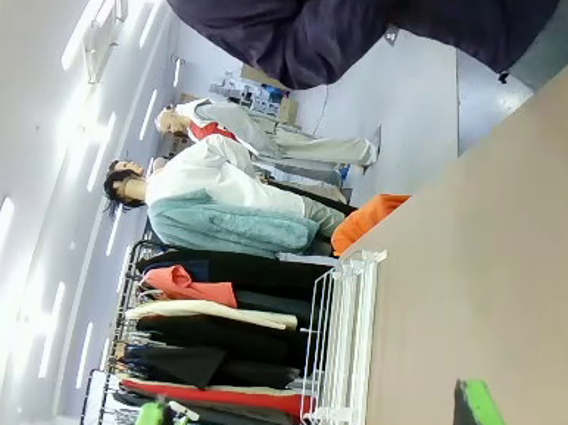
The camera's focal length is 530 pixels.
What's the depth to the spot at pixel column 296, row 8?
707 millimetres
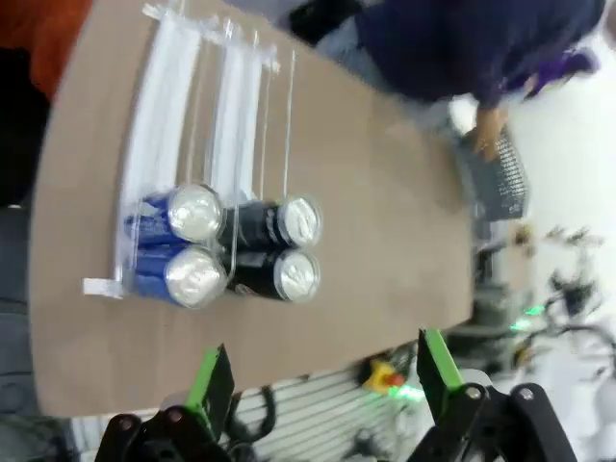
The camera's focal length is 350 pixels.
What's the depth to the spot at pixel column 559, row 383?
2155 millimetres
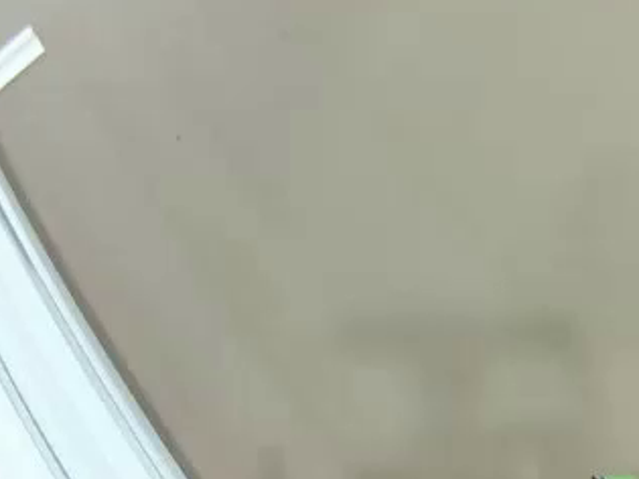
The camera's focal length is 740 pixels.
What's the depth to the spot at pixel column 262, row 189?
262 millimetres
